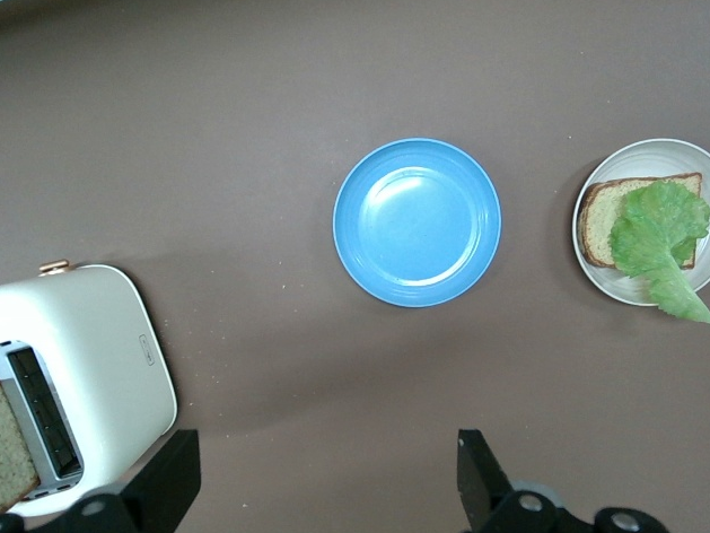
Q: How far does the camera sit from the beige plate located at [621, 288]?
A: About 0.53 meters.
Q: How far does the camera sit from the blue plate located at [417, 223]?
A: About 0.53 meters.
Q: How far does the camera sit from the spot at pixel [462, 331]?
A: About 0.55 meters.
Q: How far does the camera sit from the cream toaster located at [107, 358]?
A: About 0.44 meters.
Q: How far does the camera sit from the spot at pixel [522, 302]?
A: About 0.55 meters.
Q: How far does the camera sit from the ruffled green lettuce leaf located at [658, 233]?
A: About 0.48 meters.
